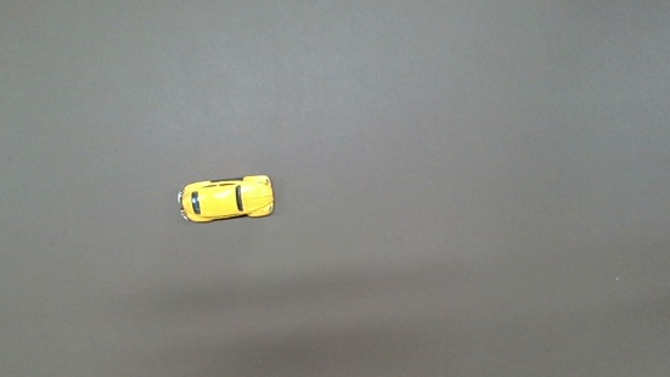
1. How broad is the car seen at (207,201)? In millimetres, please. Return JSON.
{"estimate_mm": 45}
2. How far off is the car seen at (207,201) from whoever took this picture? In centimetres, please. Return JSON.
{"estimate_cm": 53.3}
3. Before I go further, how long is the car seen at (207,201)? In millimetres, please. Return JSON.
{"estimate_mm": 108}
